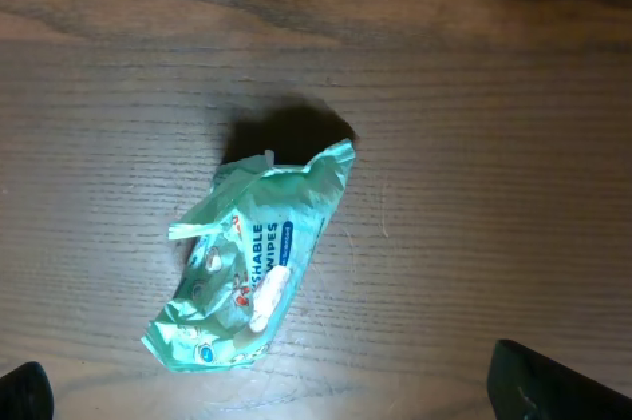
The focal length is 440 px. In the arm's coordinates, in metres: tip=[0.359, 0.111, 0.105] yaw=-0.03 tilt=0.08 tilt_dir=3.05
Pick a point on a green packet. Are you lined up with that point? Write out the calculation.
Green packet: at (261, 217)
Going straight down, the gripper lands at: (272, 246)
Gap right in the image: about -0.004 m
Gap up in the image: about 0.011 m
Image right, in the arm's axes = (cos(yaw), sin(yaw)) = (cos(-0.03), sin(-0.03)) = (1.000, -0.030)
Image up, in the arm's axes = (-sin(yaw), cos(yaw)) = (0.030, 1.000)
Move = gap right * image right + gap up * image up = -0.004 * (1.000, -0.030) + 0.011 * (0.030, 1.000) = (-0.004, 0.011) m
Target = tip + move = (0.359, 0.111) + (-0.004, 0.011) = (0.355, 0.122) m
Distance to move = sqrt((-0.004)^2 + 0.011^2) = 0.012 m
Lined up (within 0.02 m)? 0.012 < 0.02, so yes
